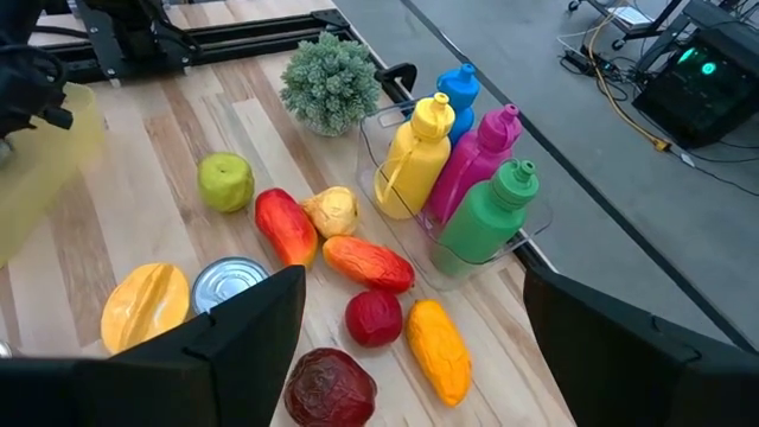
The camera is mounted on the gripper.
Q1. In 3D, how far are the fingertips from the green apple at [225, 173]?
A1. 16.6 in

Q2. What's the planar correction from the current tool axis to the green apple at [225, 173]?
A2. Left 7.9 in and down 2.5 in

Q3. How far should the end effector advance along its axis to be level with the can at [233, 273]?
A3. 11.5 in

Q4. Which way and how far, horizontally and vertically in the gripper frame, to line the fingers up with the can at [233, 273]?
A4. Left 7.0 in and down 6.3 in

